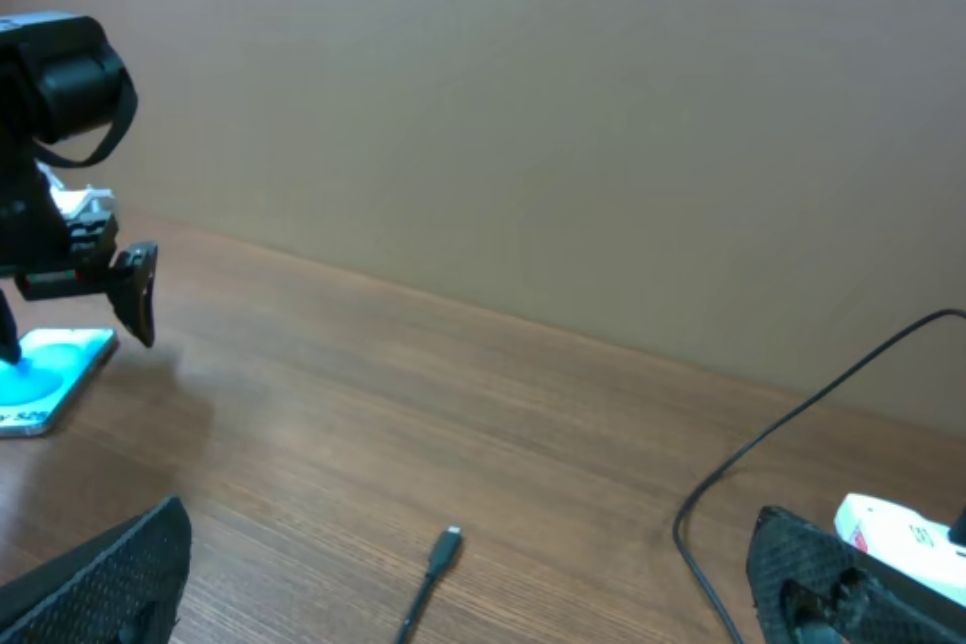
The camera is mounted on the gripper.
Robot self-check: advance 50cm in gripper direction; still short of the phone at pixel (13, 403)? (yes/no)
no
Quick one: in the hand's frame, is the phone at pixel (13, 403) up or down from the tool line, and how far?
down: 14.2cm
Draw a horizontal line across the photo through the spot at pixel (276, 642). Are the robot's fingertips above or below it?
above
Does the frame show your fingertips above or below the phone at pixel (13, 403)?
below
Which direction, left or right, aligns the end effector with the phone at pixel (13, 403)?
left
